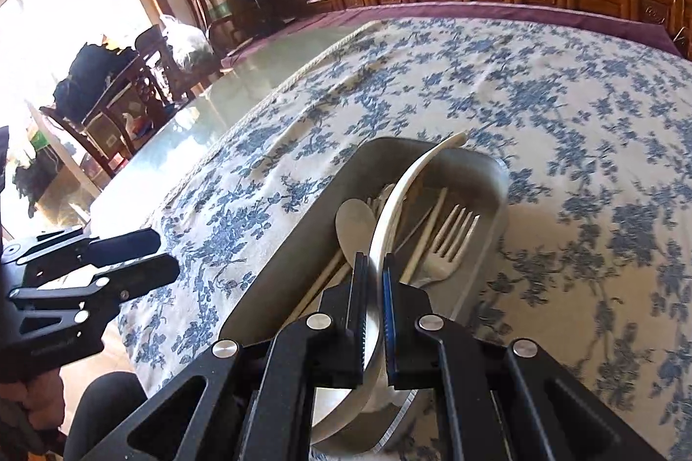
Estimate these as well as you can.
The physical width of the silver fork comes out to 25 millimetres.
The Euclidean distance from the silver fork at (453, 238) to the tray at (474, 178) measures 48 millimetres.
Judging from the image, the silver fork is about 59 millimetres long.
